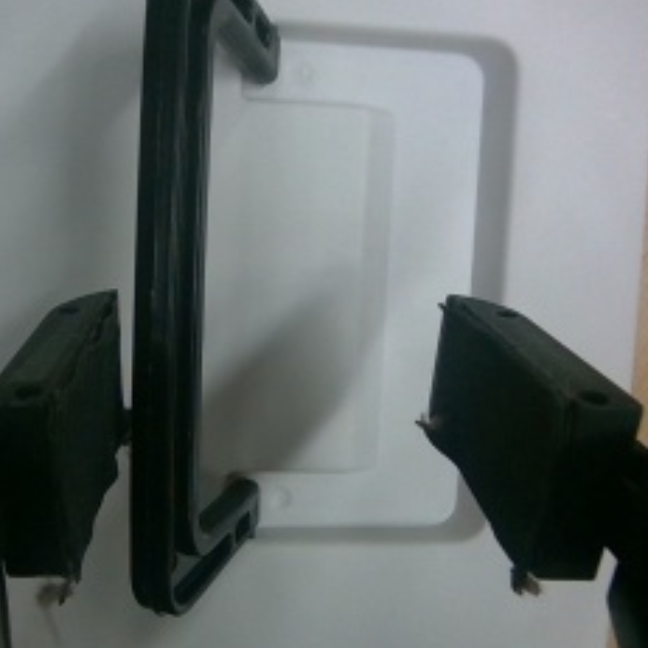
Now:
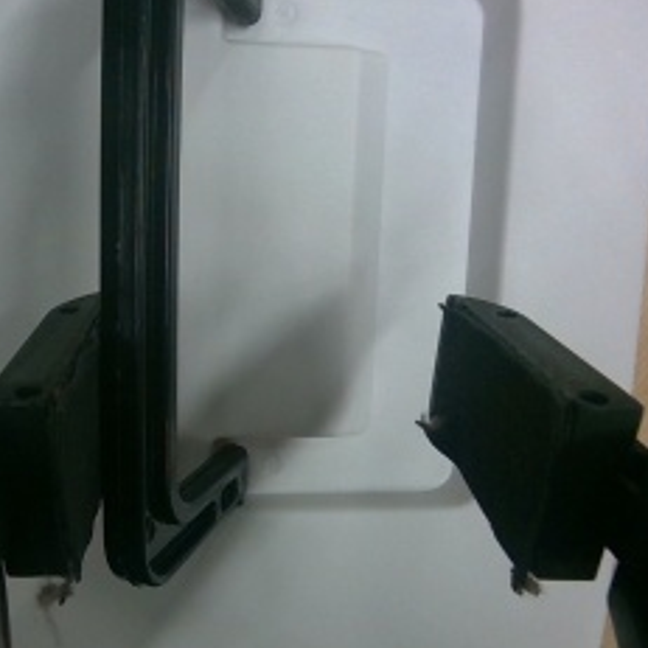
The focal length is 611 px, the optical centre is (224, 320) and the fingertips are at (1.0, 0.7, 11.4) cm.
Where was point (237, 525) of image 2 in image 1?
[247, 558]
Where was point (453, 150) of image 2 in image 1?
[456, 198]
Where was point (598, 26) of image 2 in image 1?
[590, 88]
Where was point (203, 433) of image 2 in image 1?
[217, 467]
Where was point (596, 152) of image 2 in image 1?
[589, 204]
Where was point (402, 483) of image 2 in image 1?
[408, 519]
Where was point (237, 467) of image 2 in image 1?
[249, 500]
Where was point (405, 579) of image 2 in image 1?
[410, 611]
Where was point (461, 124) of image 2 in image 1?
[463, 175]
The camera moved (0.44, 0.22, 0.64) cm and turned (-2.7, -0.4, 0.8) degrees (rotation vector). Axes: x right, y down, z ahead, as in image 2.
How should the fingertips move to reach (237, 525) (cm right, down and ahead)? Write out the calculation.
Same point in image 1: (247, 558)
Lens distortion: small
With the camera's turn undone = (247, 558) rotated by (2.7, 0.4, -0.8) degrees = (254, 525)
Shift in x = 254 − 237 = 17 px
Pixels from centre = 254 − 224 = 30 px
Depth = (focal length × move right − pixels from centre × move ahead) ÷ shift = (611 × 0.44 − 30 × 0.64) ÷ 17 = (268.84 − 19.2) ÷ 17 = 249.64 ÷ 17 = 14.7 cm
Right of the camera = (x − centre x) × depth ÷ focal length = (237 − 224) × 14.7 ÷ 611 = 0.3 cm
Down from the camera = (y − centre y) × depth ÷ focal length = (525 − 320) × 14.7 ÷ 611 = 4.9 cm
Offset = (right, down, depth) − fingertips = (0.3, 4.9, 14.7) − (1.0, 0.7, 11.4) = (-0.7, 4.2, 3.3) cm
Between the fingers? no
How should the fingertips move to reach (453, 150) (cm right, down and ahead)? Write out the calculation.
Same point in image 1: (456, 198)
Lens distortion: small, but there's too little parallax to triangulate reliably
Estimated depth ≈ 13.3 cm
Right of the camera = (x − centre x) × depth ÷ focal length = (453 − 224) × 13.3 ÷ 611 = 5.0 cm
Down from the camera = (y − centre y) × depth ÷ focal length = (150 − 320) × 13.3 ÷ 611 = -3.7 cm
Offset = (right, down, depth) − fingertips = (5.0, -3.7, 13.3) − (1.0, 0.7, 11.4) = (4.0, -4.4, 1.9) cm
Between the fingers? no
